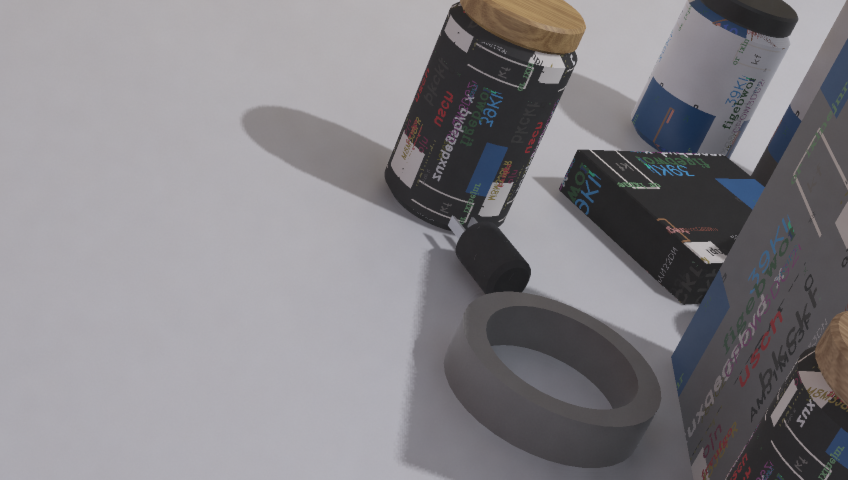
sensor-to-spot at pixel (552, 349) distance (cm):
67.1
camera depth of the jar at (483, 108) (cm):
70.7
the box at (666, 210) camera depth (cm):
80.4
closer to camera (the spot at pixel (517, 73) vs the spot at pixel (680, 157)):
spot at pixel (517, 73)
